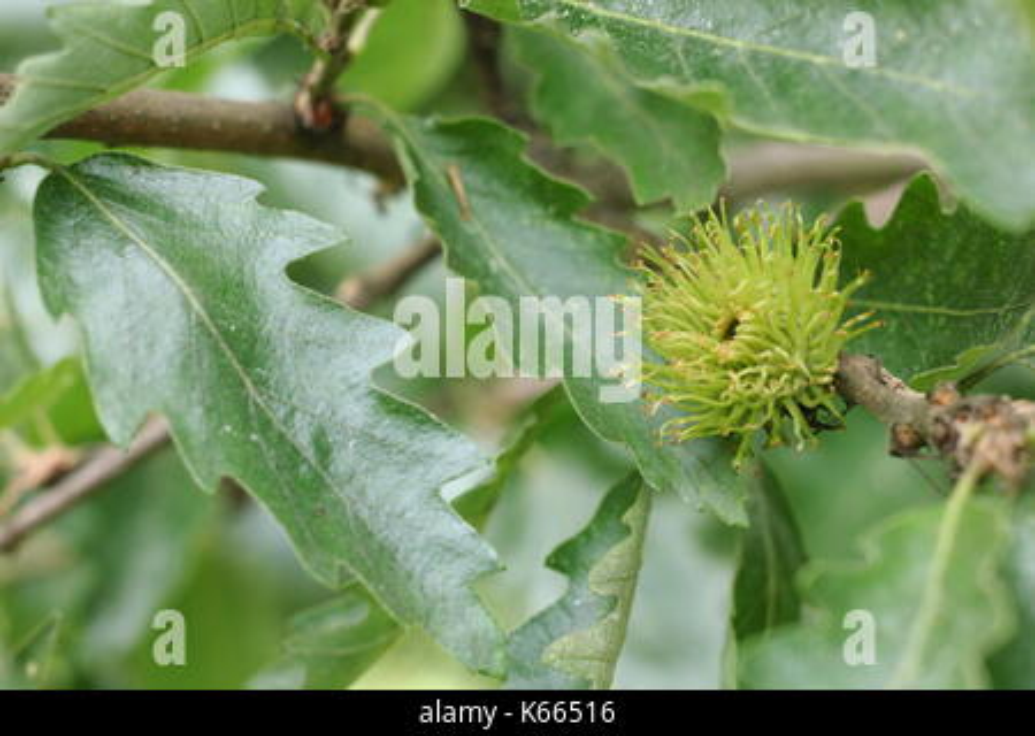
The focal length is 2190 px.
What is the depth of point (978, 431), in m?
0.24
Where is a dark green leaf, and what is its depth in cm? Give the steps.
Location: (263, 380)
Edges: (70, 169), (497, 670)
Apparent size = √((497 − 70)² + (670 − 169)²) = 658 px
True size ≈ 8.0 cm
Distance = focal length × true size ÷ apparent size = 2190 × 8.0 ÷ 658 = 26.6 cm
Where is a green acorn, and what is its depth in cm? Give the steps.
Location: (748, 327)
Edges: (737, 463), (762, 208)
Apparent size = √((762 − 737)² + (463 − 208)²) = 256 px
True size ≈ 3.2 cm
Distance = focal length × true size ÷ apparent size = 2190 × 3.2 ÷ 256 = 27.4 cm
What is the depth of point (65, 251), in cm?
27.2
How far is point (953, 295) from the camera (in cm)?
28.5
